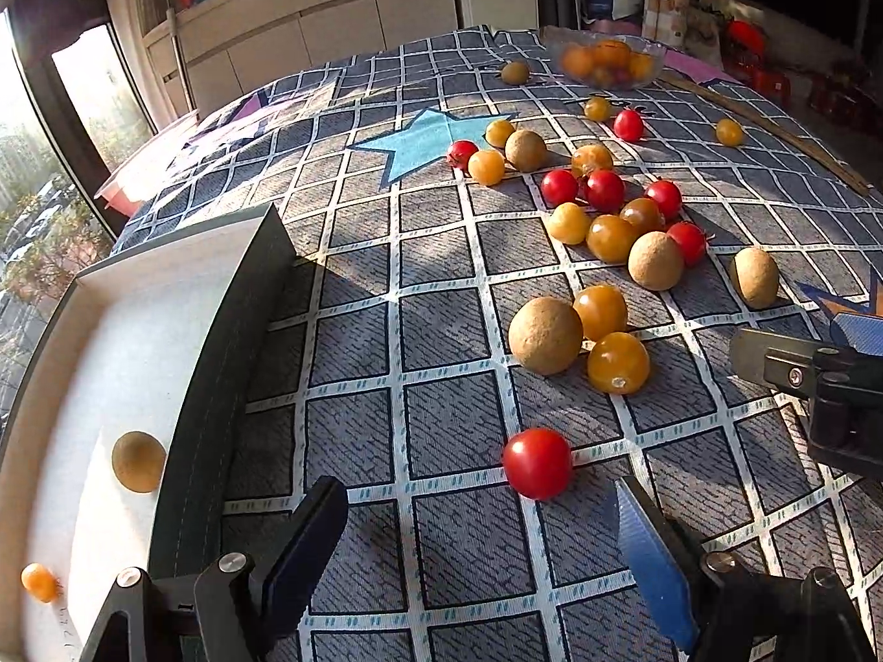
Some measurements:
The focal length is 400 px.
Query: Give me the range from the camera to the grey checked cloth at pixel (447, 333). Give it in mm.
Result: Around 159 mm.
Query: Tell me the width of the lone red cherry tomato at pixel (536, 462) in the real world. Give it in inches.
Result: Around 0.8 in.
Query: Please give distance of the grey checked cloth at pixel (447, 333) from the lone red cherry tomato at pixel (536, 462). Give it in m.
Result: Around 0.070 m.
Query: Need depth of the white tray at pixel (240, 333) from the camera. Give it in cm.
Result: Around 14.5 cm.
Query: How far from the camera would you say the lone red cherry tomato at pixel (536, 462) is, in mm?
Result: Around 111 mm.
